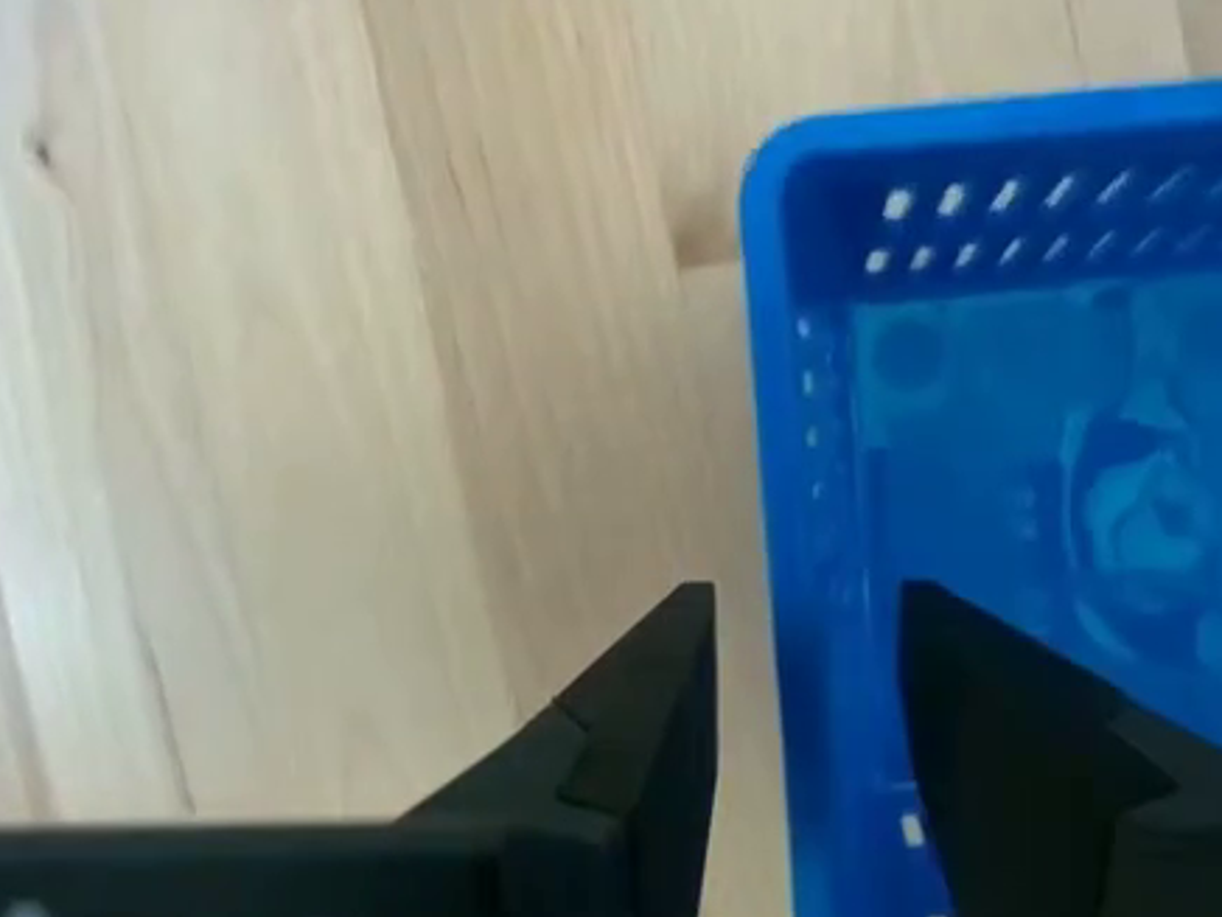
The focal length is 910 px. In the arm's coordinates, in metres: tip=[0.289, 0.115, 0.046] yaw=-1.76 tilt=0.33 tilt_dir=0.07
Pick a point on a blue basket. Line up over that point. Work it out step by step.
Blue basket: at (1192, 371)
Going straight down, the gripper lands at: (820, 632)
Offset right in the picture ≈ 0.066 m
Offset up in the picture ≈ 0.035 m
Picture right, in the arm's axes = (cos(yaw), sin(yaw)) = (cos(-1.76), sin(-1.76)) = (-0.188, -0.982)
Picture up, in the arm's axes = (-sin(yaw), cos(yaw)) = (0.982, -0.188)
Move = offset right × picture right + offset up × picture up = 0.066 × (-0.188, -0.982) + 0.035 × (0.982, -0.188) = (0.022, -0.071) m
Target = tip + move = (0.289, 0.115) + (0.022, -0.071) = (0.311, 0.044) m
Length of the move = √(0.022² + (-0.071)²) = 0.074 m
Lined up already (within 0.02 m)? 0.074 ≥ 0.02, so no
